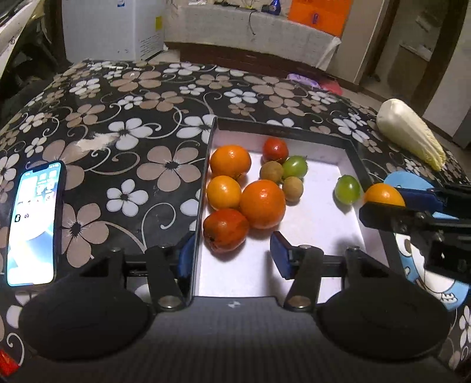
Making a two-panel strip of the orange at (262, 205) and the green tomato at (347, 188) arranged as they are in the photo, which panel goes on the left, the green tomato at (347, 188) or the orange at (262, 205)? the orange
On the horizontal interval spanning the centers of the green tomato at (347, 188) and the orange at (262, 205), which end, right or left, is the orange at (262, 205) at? left
In a left-right mirrored copy of this photo, which side shows the tangerine at (381, 193), right or left? left
After exchanging the positions of the tangerine at (381, 193) and the green tomato at (347, 188), would the camera see the green tomato at (347, 188) as the nearer of the two? yes
